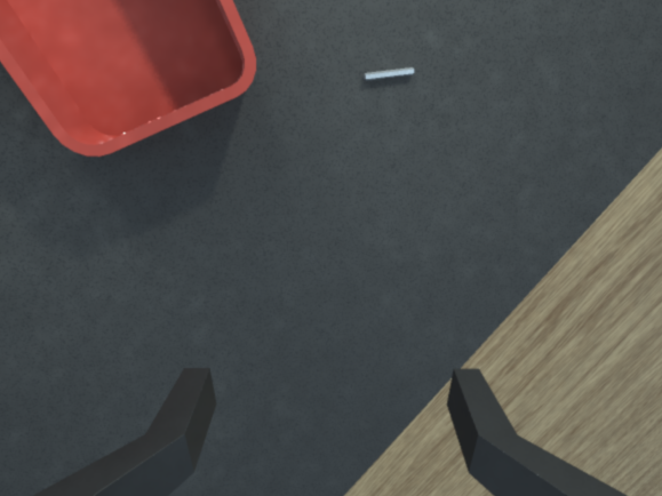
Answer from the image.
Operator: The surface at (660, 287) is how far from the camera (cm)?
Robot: The surface at (660, 287) sits about 168.6 cm away.
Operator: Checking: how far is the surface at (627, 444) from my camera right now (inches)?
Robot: It's about 83.2 in away.
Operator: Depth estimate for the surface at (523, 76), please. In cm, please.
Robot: Depth: 34.1 cm.
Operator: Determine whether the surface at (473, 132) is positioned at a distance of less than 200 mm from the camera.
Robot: No.
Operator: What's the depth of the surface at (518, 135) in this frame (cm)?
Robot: 36.1 cm or so.
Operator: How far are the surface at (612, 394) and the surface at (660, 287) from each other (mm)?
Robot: approx 593 mm
